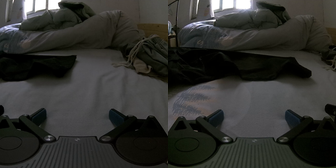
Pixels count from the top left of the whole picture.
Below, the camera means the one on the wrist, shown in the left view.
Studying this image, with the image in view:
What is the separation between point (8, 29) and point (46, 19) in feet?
1.295

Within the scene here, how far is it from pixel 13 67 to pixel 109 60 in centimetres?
37.5

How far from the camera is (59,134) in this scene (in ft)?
0.329

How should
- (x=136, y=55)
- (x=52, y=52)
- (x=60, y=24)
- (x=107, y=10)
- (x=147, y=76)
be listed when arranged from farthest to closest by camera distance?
(x=107, y=10)
(x=60, y=24)
(x=52, y=52)
(x=136, y=55)
(x=147, y=76)

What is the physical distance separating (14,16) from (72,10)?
0.934 meters

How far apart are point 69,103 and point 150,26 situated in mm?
1293

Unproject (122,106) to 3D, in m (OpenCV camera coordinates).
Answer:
(0.064, 0.037, 0.147)

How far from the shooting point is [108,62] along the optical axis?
1.220 feet

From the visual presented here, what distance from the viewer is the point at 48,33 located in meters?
0.552

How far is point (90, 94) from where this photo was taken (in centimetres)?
17.3

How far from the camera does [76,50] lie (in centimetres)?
57.1

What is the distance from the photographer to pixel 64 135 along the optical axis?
0.331 ft

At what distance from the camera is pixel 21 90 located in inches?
6.73

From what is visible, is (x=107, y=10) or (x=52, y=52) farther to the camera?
(x=107, y=10)

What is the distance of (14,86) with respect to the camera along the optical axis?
0.594 feet

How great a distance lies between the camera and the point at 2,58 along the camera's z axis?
25.0cm

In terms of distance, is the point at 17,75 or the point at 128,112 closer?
the point at 128,112

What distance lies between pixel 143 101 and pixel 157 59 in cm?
20.1

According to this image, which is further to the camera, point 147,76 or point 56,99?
point 147,76

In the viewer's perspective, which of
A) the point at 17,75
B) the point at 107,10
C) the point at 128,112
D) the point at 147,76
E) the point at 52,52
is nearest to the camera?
the point at 128,112

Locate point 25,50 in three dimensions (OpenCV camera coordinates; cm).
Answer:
(-40.3, -23.5, 54.4)

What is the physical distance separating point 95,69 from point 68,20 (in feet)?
1.761

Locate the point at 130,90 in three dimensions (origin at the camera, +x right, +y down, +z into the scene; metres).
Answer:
(0.101, 0.014, 0.189)
